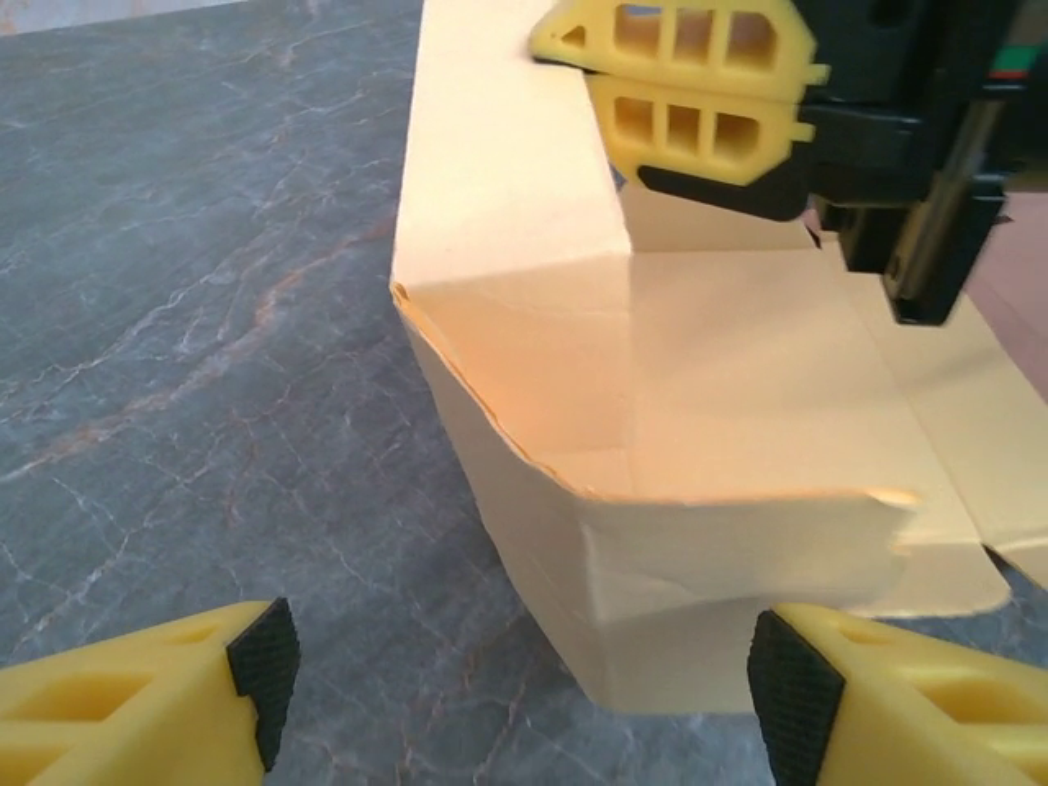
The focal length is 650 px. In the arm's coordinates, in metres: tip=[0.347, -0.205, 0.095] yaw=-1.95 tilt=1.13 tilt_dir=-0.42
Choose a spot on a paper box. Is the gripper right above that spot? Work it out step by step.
Paper box: pixel (704, 434)
Where the gripper would land: (501, 745)
Gap right in the picture ≈ 0.066 m
Gap up in the picture ≈ 0.093 m
Picture right, in the arm's axes = (cos(yaw), sin(yaw)) = (cos(-1.95), sin(-1.95)) = (-0.370, -0.929)
Picture up, in the arm's axes = (-sin(yaw), cos(yaw)) = (0.929, -0.370)
Move = gap right × picture right + gap up × picture up = 0.066 × (-0.370, -0.929) + 0.093 × (0.929, -0.370) = (0.062, -0.096) m
Target = tip + move = (0.347, -0.205) + (0.062, -0.096) = (0.409, -0.301) m
Distance to move = √(0.062² + (-0.096)²) = 0.114 m
Lined up (within 0.02 m)? 0.114 ≥ 0.02, so no
